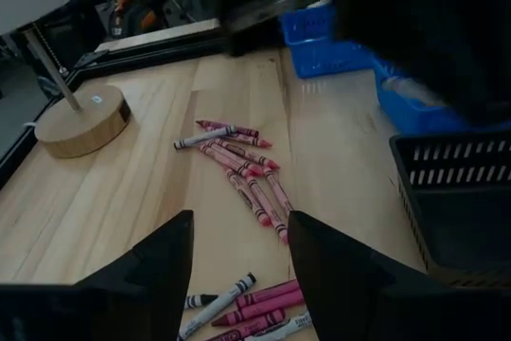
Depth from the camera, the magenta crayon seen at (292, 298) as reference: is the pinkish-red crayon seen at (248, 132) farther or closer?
Farther.
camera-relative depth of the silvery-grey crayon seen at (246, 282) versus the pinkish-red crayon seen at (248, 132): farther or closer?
Closer.
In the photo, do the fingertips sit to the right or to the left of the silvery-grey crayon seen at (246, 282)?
Left.
